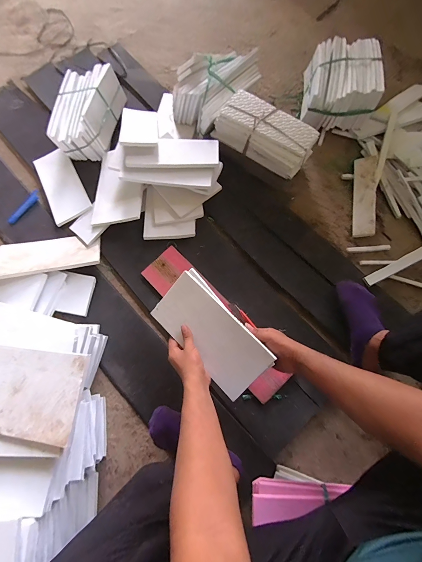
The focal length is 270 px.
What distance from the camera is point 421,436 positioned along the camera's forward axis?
361mm

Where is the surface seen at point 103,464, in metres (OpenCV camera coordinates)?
(-0.261, 0.444, 0.664)

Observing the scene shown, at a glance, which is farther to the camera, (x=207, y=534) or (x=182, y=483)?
(x=182, y=483)

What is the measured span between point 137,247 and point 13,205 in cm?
46.8

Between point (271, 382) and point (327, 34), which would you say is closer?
point (271, 382)

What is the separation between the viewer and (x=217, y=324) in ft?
1.94

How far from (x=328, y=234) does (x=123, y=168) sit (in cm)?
63.0

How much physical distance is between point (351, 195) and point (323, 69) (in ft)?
1.38

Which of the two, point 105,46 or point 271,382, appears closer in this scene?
point 271,382

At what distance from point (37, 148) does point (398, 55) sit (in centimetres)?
128.8

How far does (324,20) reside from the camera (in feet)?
3.40

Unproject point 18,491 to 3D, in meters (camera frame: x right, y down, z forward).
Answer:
(-0.312, 0.342, 0.445)

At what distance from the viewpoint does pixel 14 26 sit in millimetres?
1132

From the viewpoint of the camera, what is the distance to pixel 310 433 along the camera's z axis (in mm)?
678

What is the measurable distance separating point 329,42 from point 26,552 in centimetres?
146.6

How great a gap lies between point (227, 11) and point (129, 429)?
1605 millimetres

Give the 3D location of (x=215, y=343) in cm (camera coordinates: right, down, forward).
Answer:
(1.1, 13.4, 59.2)

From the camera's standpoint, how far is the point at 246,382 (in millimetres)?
571

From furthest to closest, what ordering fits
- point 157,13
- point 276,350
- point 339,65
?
point 157,13 → point 339,65 → point 276,350

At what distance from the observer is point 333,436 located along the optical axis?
0.67 meters

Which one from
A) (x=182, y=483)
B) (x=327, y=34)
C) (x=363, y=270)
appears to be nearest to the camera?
(x=182, y=483)

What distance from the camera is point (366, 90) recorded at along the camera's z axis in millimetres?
811

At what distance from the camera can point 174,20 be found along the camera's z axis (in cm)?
113.1
